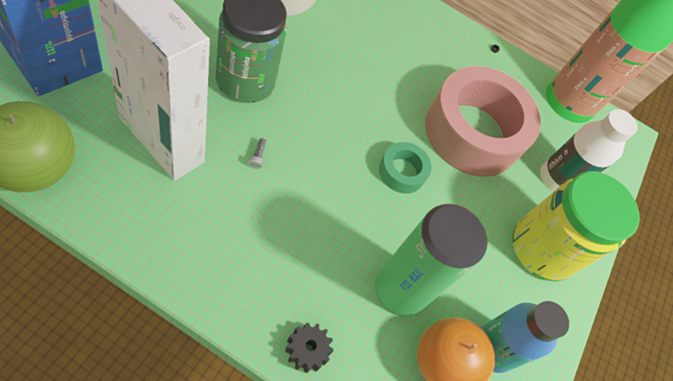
Prompt: Tell me how far into the scene the bottle at [590, 149] sits, measured from the camera. (in metres)
Response: ~0.577 m

Prompt: Measure the spot at [117, 51] to the spot at [179, 84], straight line. (in metres)
Response: ~0.077 m

Prompt: Tell me if the gear at [313, 340] is beyond 0.4 m from the camera.
Response: yes

Prompt: I'd like the distance from the camera to the box at [159, 78]. (in metres)
Response: ~0.430 m

Prompt: the depth at the jar at [250, 48], in metres?
Response: ~0.532 m

Prompt: Camera-to-spot at [561, 84] range, in metres?
Response: ~0.682 m

Prompt: Work out how far the spot at [615, 39] is from the camera's viewpoint. (in metres)
Response: ~0.599 m

Prompt: How far from the camera would you say the spot at [426, 29] is, in metres?
Response: ~0.721 m

